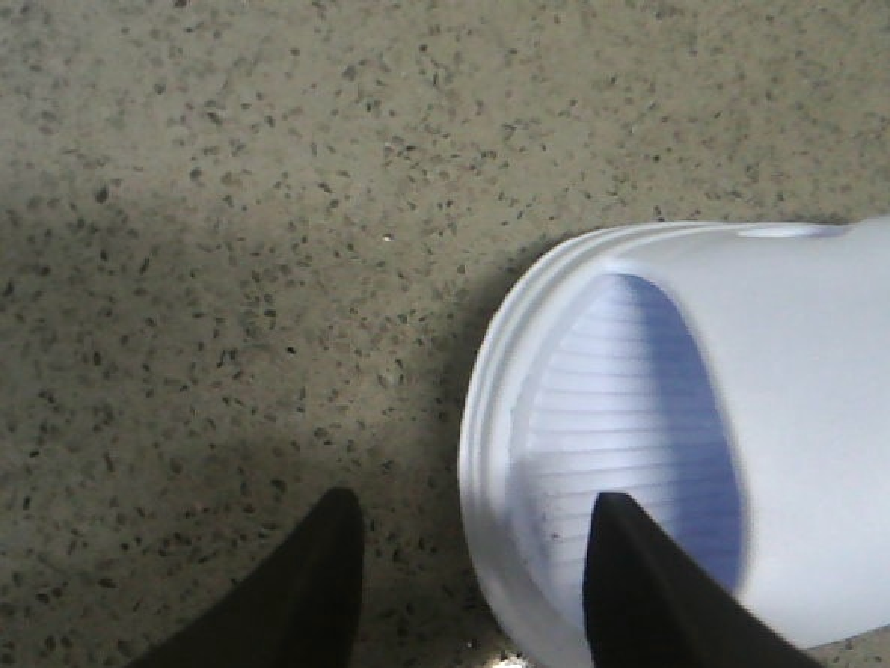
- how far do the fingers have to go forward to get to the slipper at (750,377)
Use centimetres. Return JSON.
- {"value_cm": 3.5}
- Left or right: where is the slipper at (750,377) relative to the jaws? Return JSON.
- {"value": "right"}
